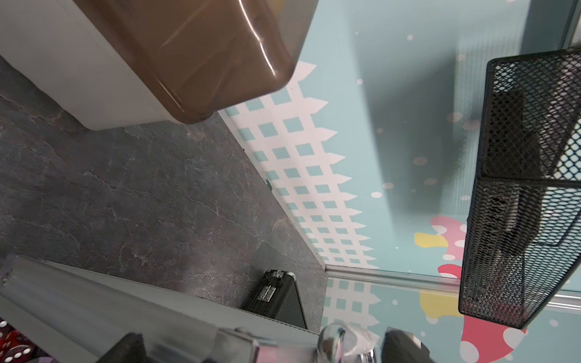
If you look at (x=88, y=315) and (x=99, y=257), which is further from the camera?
(x=99, y=257)

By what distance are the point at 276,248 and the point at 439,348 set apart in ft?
1.733

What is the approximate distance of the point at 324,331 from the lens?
0.393 ft

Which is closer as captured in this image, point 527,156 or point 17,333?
point 17,333

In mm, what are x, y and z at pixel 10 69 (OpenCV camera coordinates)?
(-222, -83, 198)

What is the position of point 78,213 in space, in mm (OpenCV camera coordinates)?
(-199, 28, 236)

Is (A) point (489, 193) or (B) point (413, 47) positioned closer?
(A) point (489, 193)

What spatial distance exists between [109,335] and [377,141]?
0.445m

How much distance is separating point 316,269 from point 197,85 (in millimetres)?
735

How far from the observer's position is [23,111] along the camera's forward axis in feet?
0.669

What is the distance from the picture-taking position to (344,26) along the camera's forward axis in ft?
1.111

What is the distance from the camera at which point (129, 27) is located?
0.130 m

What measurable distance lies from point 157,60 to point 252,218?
0.387 m

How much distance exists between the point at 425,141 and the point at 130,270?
44.9cm

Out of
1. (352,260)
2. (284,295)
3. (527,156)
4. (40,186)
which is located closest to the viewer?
(40,186)

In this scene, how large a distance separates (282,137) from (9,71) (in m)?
0.372

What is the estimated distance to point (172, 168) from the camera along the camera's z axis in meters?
0.342

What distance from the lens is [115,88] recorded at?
0.561 ft

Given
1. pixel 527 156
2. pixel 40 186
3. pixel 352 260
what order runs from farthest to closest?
pixel 352 260 → pixel 527 156 → pixel 40 186

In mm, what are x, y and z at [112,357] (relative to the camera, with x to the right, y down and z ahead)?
(-53, 49, 74)

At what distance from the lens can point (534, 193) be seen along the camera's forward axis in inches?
9.24

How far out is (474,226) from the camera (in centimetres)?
29.5

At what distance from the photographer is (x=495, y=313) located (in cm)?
44.6
